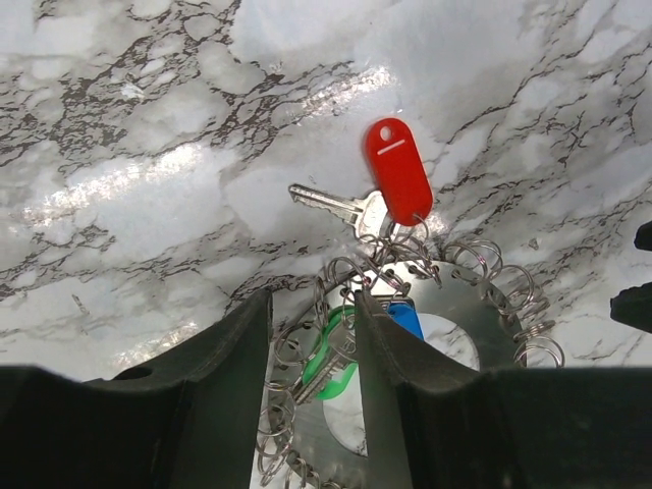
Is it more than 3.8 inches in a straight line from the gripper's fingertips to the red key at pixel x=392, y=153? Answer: No
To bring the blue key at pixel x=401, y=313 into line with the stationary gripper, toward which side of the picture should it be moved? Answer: Left
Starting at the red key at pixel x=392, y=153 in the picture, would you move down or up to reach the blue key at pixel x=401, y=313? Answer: Down
